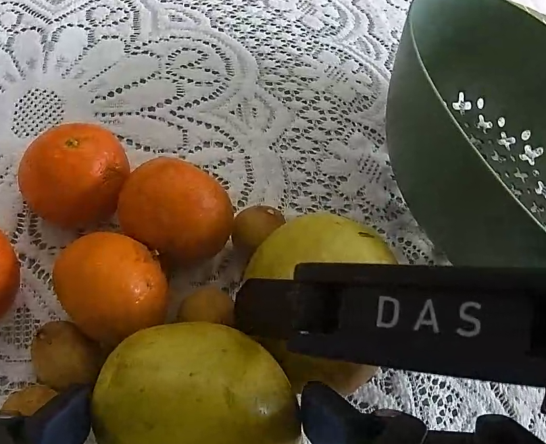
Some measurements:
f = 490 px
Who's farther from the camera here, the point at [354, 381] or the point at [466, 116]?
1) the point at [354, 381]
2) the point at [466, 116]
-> 2)
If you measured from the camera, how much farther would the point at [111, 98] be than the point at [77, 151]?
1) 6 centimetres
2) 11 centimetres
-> 1)
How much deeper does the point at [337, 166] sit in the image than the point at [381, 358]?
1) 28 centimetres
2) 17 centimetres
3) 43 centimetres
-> 2)
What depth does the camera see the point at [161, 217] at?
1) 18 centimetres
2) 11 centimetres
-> 1)
